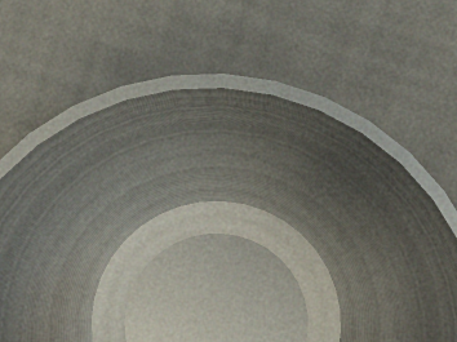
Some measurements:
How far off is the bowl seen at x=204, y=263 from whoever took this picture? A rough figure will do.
19 centimetres
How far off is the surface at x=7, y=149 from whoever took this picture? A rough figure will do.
20 centimetres
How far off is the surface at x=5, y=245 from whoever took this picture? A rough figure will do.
17 centimetres
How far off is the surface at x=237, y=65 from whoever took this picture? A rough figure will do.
20 centimetres
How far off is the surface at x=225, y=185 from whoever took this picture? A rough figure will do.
19 centimetres
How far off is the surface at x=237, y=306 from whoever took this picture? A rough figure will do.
19 centimetres
